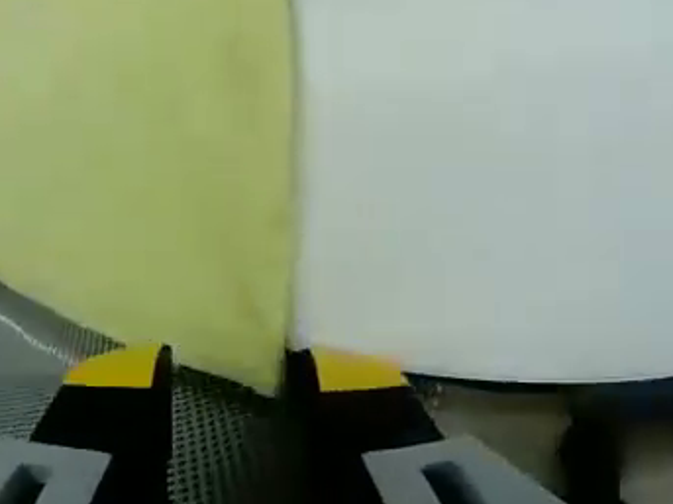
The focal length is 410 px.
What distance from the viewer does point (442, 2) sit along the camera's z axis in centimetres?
10.7

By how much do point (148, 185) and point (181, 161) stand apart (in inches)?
0.80

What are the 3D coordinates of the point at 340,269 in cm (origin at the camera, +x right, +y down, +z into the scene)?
(0.1, 0.5, 12.6)

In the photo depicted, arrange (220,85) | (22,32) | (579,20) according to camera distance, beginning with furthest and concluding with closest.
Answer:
1. (22,32)
2. (220,85)
3. (579,20)

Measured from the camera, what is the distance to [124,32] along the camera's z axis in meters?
0.155

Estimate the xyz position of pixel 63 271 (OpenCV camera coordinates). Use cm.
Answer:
(-13.6, 1.6, 17.9)

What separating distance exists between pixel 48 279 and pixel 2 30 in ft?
0.698

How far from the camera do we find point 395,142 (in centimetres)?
11.7

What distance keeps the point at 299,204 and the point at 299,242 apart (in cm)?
1.2

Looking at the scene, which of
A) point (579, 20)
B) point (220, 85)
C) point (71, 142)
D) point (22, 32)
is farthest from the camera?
point (22, 32)

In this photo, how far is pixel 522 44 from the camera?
0.100 m

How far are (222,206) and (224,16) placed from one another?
0.233 ft

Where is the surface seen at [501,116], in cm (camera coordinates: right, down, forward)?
(4.7, -3.4, 10.5)

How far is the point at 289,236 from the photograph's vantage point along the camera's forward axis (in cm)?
13.0

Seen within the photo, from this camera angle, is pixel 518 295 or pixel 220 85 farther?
pixel 220 85

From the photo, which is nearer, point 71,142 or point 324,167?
point 324,167

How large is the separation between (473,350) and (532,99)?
0.070 m

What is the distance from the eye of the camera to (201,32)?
5.37 inches

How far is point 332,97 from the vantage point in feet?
0.403

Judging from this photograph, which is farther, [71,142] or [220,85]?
[71,142]

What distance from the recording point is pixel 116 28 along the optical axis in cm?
15.7

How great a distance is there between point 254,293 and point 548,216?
0.305 ft

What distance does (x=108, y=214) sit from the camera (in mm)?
163
